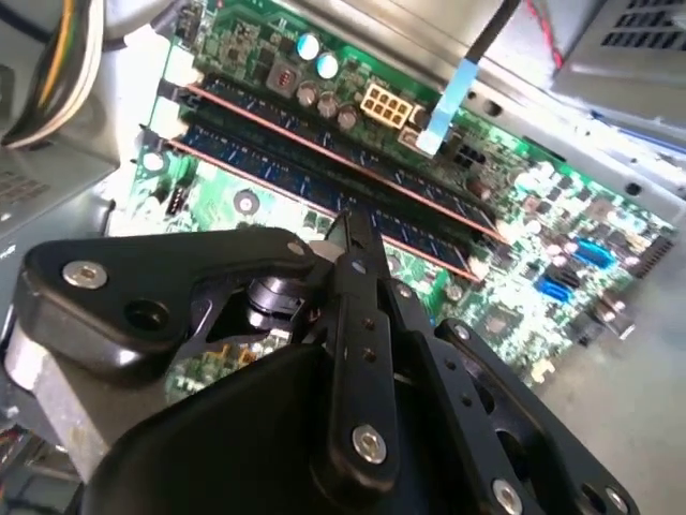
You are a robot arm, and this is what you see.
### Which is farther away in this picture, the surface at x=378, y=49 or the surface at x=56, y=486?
The surface at x=56, y=486

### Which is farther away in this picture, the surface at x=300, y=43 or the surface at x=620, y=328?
The surface at x=620, y=328

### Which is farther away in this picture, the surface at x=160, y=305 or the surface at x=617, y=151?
The surface at x=617, y=151

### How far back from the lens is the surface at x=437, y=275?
21.6 centimetres

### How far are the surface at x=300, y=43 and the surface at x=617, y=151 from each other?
15.6 centimetres

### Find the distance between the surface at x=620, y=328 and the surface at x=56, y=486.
29.5 centimetres

